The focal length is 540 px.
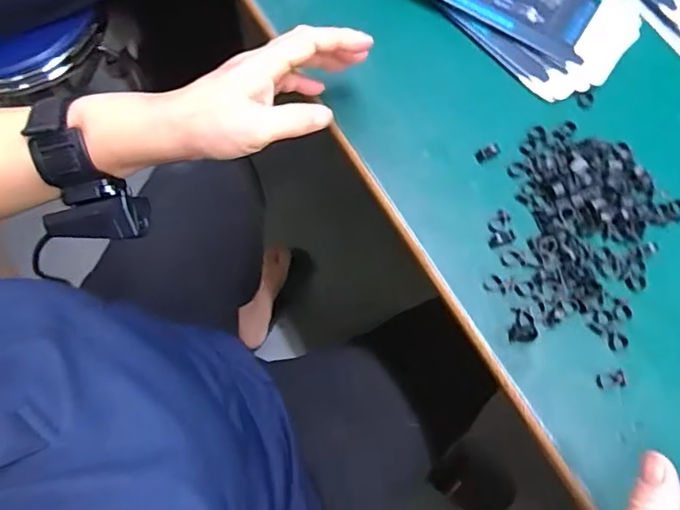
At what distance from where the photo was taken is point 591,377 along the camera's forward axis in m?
0.371

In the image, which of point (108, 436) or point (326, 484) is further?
point (326, 484)

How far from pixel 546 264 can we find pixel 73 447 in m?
0.322

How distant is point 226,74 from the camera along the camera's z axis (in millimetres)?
355

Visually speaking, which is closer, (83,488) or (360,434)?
(83,488)

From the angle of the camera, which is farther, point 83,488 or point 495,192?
point 495,192

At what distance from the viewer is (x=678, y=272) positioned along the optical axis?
1.315 ft

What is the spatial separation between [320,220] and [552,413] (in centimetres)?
91.3

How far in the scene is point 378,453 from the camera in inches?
22.14

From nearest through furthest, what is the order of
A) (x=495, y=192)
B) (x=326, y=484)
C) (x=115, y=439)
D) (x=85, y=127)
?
(x=115, y=439) → (x=85, y=127) → (x=495, y=192) → (x=326, y=484)

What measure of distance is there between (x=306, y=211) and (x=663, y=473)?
1.016m

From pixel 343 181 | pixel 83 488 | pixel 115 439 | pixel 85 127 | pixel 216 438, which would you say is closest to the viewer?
pixel 83 488

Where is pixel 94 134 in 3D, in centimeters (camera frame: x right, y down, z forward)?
(-16.1, -7.9, 35.3)

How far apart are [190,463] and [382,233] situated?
0.962m

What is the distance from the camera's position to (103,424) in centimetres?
28.3

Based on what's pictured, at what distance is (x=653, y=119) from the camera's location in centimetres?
45.0

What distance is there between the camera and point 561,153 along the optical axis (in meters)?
0.424

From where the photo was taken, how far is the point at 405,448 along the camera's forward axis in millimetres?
561

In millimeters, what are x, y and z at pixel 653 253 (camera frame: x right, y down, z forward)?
(230, -1, 396)

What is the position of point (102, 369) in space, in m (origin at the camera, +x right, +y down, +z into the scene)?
(-0.137, 0.066, 0.311)

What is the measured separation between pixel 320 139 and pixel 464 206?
0.784 m

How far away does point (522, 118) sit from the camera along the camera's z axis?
0.439 metres

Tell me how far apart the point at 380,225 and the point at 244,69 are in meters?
0.882
